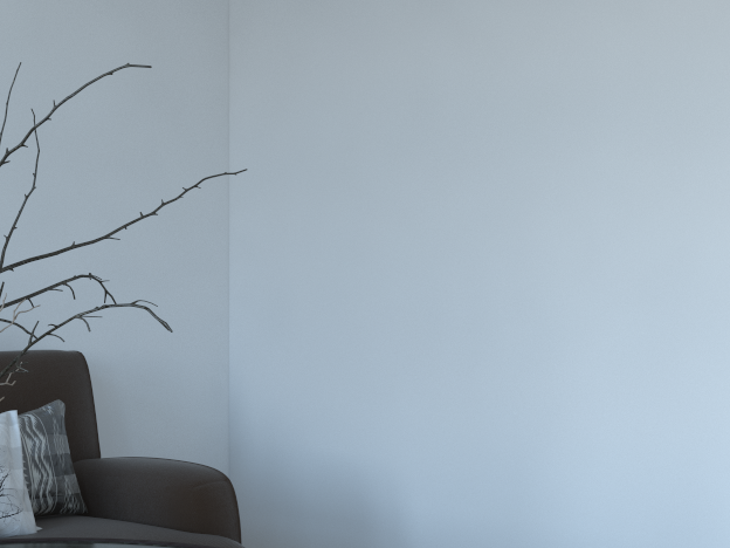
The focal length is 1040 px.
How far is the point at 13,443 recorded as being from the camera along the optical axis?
2.40 metres

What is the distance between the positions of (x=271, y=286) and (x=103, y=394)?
68 cm

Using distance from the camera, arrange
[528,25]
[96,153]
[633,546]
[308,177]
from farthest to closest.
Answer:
[308,177] → [96,153] → [528,25] → [633,546]

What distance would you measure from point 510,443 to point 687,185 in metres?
0.87

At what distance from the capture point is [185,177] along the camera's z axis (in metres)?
3.51

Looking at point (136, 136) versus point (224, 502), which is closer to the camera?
point (224, 502)

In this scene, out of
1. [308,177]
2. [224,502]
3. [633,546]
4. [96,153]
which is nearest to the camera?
[224,502]

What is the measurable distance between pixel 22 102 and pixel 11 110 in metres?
0.05

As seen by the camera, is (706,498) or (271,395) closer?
(706,498)

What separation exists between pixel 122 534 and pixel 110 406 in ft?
3.26

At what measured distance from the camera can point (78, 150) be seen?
10.4ft

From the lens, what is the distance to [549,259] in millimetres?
2907

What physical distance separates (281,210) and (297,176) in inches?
5.1

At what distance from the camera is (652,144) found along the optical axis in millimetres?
2736

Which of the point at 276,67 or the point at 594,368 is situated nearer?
the point at 594,368

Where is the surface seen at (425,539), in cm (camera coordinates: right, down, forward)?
(19, 82, 314)

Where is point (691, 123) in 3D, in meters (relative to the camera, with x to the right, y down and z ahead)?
(0.83, -0.38, 2.67)

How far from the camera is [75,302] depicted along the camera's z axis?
3.15m

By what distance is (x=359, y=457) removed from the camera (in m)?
3.30

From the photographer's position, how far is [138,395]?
3.34 metres

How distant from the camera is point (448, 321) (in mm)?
3106

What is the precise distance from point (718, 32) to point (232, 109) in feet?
5.57

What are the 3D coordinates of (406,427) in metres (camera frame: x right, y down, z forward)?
(0.13, 0.48, 3.19)
